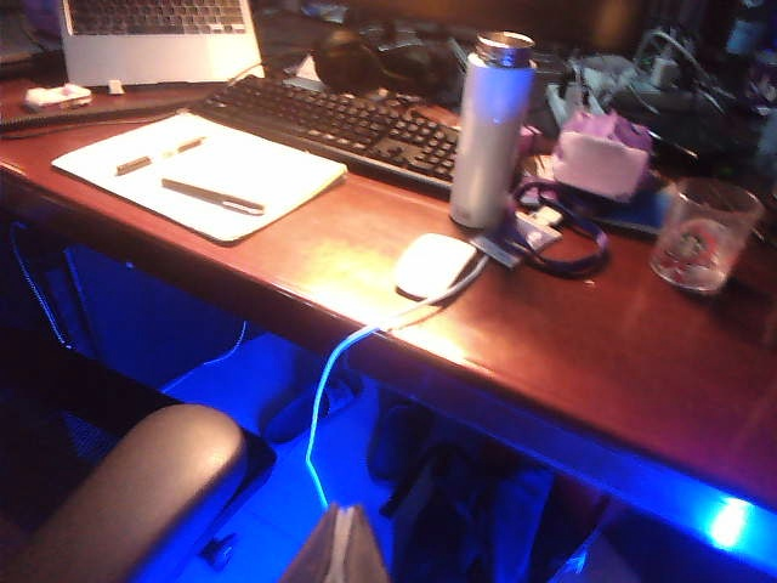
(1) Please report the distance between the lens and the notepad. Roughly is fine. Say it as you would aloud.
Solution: Seventy-one centimetres
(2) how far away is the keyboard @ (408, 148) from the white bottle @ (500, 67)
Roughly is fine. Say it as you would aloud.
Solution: Twenty-three centimetres
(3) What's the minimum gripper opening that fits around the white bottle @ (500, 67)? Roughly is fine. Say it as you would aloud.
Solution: Six centimetres
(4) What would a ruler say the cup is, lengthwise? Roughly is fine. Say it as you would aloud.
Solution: Twelve centimetres
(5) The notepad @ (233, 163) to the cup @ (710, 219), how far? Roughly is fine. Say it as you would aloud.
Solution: Fifty-five centimetres
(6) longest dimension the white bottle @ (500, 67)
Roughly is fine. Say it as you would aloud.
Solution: Twenty centimetres
